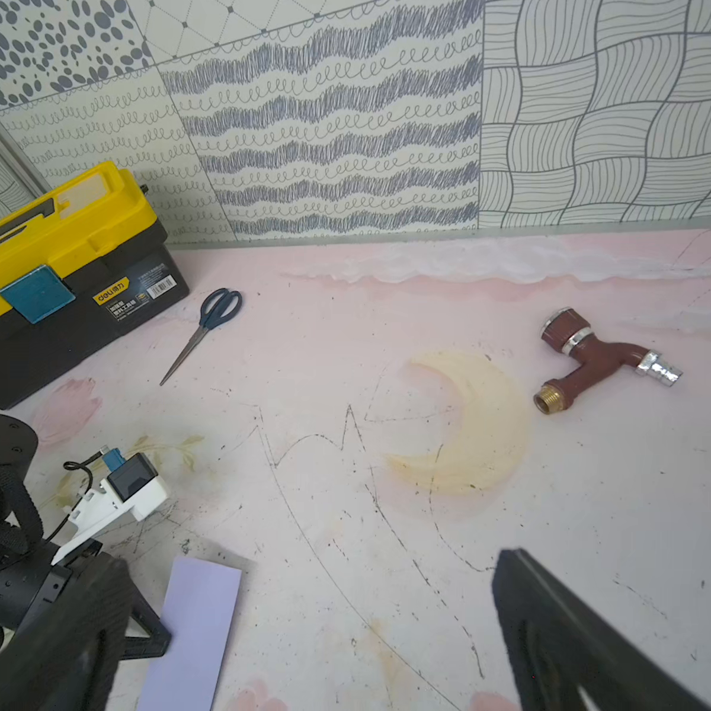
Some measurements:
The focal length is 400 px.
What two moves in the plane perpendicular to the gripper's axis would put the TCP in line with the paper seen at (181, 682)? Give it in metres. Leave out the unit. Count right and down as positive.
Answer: -0.105, 0.283
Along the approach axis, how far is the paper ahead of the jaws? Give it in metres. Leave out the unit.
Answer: 0.112
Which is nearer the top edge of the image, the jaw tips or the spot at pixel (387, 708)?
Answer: the jaw tips
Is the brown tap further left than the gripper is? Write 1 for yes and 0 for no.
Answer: 0
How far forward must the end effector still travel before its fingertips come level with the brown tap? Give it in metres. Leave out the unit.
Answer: 0.286
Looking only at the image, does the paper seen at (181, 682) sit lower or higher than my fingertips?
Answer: lower
